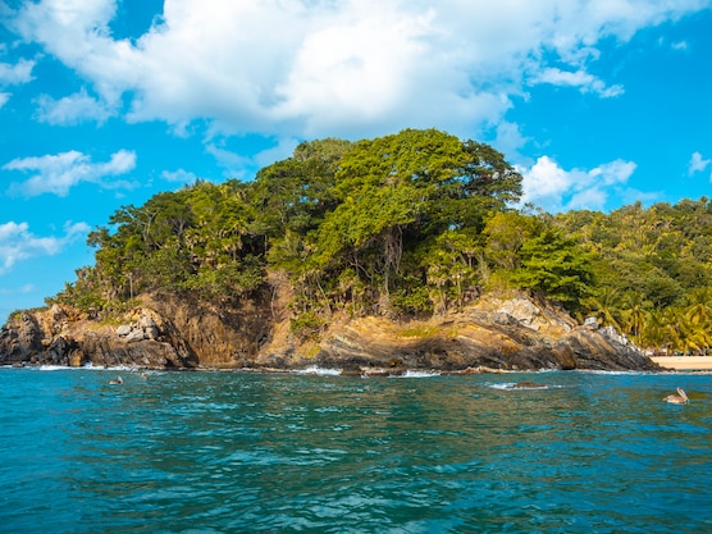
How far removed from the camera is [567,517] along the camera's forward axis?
7506 millimetres

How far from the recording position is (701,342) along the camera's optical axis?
56.5 m

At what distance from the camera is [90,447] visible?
12.5 m

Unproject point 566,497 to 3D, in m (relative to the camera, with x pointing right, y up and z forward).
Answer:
(3.58, -3.92, 8.42)

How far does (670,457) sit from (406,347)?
32.5 m

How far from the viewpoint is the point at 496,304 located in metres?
42.6

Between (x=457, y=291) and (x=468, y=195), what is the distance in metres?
12.5

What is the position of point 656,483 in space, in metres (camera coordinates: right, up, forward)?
(5.50, -3.96, 9.02)

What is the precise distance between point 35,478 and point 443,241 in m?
40.5

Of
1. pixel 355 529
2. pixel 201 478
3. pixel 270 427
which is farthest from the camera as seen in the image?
pixel 270 427

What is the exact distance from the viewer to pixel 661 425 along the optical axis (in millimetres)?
14593

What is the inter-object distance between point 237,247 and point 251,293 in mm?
6017

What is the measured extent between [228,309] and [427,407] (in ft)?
143

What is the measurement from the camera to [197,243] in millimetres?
59458

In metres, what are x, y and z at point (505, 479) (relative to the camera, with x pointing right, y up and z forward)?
(2.85, -4.06, 9.49)

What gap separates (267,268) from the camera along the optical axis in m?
58.7

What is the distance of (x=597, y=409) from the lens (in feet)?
59.0

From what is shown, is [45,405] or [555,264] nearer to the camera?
[45,405]

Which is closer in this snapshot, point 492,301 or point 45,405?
point 45,405

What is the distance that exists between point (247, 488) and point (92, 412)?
39.1 ft

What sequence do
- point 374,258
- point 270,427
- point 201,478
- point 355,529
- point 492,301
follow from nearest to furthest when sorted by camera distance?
1. point 355,529
2. point 201,478
3. point 270,427
4. point 492,301
5. point 374,258

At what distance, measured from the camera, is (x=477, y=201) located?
49.1 meters

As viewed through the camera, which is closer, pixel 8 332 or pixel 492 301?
pixel 492 301
